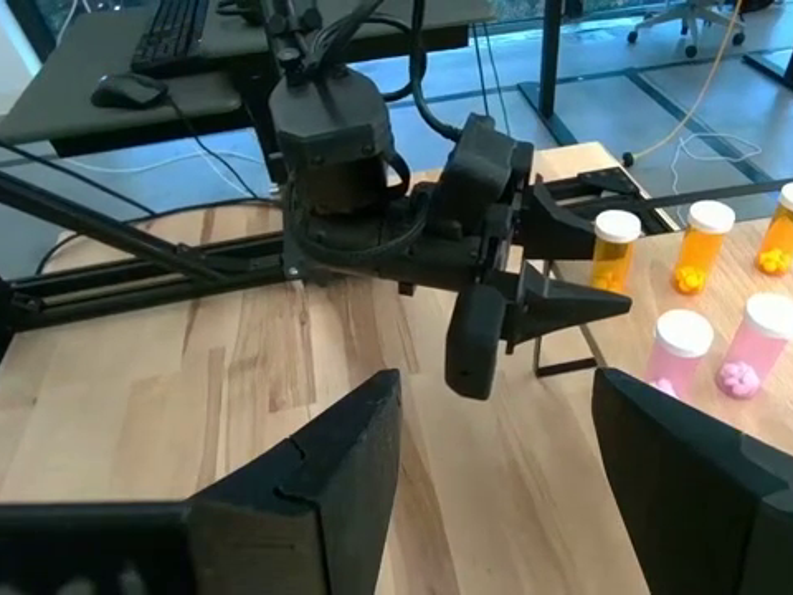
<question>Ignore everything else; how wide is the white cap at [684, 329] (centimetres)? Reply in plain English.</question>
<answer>The white cap at [684, 329] measures 2.7 cm across.</answer>
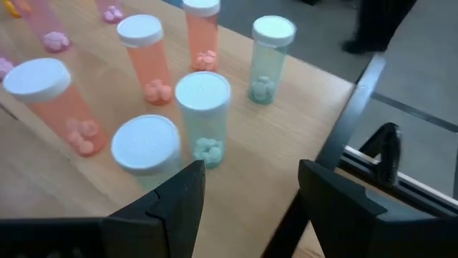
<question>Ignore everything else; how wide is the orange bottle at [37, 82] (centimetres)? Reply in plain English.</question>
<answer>The orange bottle at [37, 82] measures 2.5 cm across.</answer>
